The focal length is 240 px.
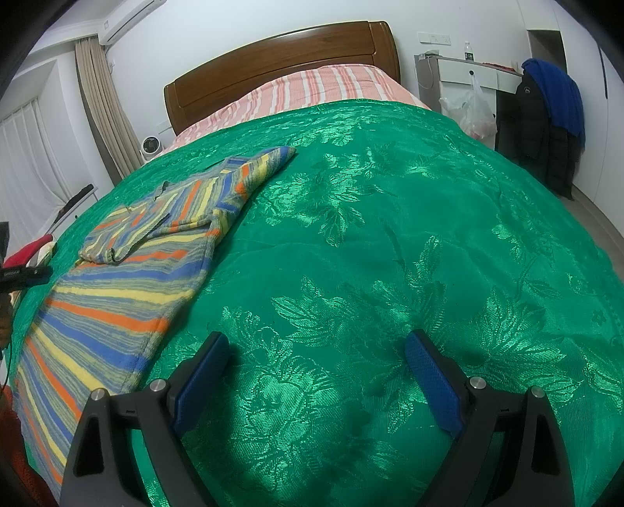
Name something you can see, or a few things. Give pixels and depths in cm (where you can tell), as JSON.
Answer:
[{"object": "wooden headboard", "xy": [273, 59]}, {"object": "shirt", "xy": [137, 273], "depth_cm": 18.5}, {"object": "dark jacket", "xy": [546, 129]}, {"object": "blue garment", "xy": [562, 94]}, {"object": "pink striped sheet", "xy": [312, 90], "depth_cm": 104.9}]

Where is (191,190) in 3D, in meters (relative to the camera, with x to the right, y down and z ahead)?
(-0.177, -0.114, 0.304)

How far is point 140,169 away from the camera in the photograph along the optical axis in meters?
0.894

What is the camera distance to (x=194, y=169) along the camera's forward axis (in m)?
0.437

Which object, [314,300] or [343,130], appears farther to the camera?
[343,130]

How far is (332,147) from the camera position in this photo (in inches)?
11.59

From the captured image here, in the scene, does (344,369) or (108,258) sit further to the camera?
(108,258)

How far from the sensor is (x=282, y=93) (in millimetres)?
1096

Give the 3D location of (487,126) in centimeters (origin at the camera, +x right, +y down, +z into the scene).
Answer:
(105.0, -86.0, 98.0)

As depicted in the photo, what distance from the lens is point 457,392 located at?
61 mm

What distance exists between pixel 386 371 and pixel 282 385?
47mm

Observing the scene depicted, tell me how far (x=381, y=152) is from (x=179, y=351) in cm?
27.0

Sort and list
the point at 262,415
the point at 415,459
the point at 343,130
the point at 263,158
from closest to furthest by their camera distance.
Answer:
1. the point at 415,459
2. the point at 262,415
3. the point at 263,158
4. the point at 343,130

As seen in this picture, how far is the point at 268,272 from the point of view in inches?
5.92

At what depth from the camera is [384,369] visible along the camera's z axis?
98mm

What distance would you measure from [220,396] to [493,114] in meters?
1.728

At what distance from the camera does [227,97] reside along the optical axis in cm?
137.2

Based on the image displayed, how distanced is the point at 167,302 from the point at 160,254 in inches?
3.18
